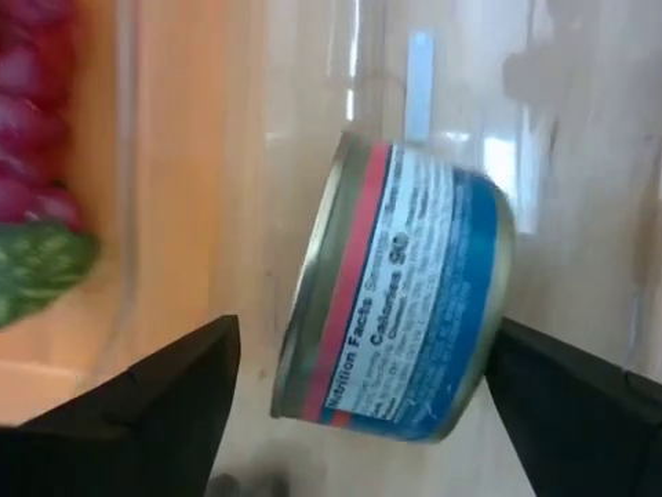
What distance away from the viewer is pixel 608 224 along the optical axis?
168 millimetres

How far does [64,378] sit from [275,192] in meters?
0.13

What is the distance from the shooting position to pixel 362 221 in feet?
0.30

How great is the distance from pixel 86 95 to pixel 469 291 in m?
0.17

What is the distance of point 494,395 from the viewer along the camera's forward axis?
0.10 meters

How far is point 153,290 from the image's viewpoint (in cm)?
19.2

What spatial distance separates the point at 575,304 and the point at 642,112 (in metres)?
0.07

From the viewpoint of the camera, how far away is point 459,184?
0.330 ft

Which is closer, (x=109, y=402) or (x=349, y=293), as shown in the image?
(x=109, y=402)

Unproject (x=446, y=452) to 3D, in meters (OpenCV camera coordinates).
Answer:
(0.048, 0.084, 0.184)

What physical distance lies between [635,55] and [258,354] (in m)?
0.18

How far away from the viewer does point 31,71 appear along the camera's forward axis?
15.9 cm

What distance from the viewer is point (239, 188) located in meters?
0.18

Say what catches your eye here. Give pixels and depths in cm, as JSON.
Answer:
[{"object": "blue-and-red labelled can", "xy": [395, 289], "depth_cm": 9.2}]

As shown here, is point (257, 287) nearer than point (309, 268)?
No

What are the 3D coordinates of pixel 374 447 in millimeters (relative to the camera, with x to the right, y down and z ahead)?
(18, 84, 188)

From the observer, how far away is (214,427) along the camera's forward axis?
8.8 cm

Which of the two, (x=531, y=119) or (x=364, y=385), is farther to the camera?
(x=531, y=119)
